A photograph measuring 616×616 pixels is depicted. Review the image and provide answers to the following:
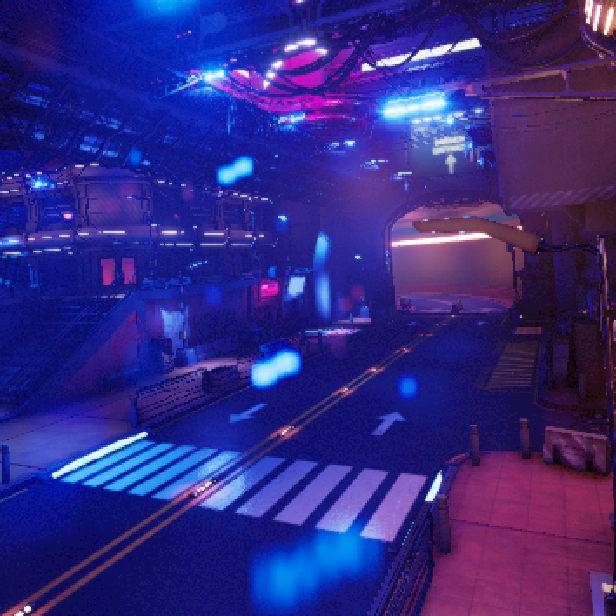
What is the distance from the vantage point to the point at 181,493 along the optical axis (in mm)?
15019

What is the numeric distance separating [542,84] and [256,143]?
46.0 feet

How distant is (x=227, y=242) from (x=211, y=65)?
1066 inches

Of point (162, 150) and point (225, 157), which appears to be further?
point (225, 157)

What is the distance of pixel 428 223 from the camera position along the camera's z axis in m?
6.54

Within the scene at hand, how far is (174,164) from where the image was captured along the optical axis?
24.6 meters

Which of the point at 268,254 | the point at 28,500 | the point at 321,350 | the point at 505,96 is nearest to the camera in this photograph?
the point at 505,96

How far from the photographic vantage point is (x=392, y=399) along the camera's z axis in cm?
2422

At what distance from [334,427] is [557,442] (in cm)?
733

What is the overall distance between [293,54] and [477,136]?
1660 cm

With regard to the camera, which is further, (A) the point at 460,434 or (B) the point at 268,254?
(B) the point at 268,254

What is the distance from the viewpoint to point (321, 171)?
39.5 metres

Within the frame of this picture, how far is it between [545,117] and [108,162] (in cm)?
1676

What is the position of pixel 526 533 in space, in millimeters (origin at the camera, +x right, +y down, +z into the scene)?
(4320, 4467, 12292)

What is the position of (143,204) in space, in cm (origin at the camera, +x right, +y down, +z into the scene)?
(-1207, -763, 3893)

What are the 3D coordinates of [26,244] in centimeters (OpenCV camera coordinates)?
(-2070, -473, 3866)

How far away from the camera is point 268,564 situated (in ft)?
37.8

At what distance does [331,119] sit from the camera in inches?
1817

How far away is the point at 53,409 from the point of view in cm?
2348

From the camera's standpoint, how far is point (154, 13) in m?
21.3

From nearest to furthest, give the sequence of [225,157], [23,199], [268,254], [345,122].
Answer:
1. [225,157]
2. [23,199]
3. [345,122]
4. [268,254]

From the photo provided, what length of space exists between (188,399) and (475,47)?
4325 cm

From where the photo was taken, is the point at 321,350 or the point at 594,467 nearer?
the point at 594,467
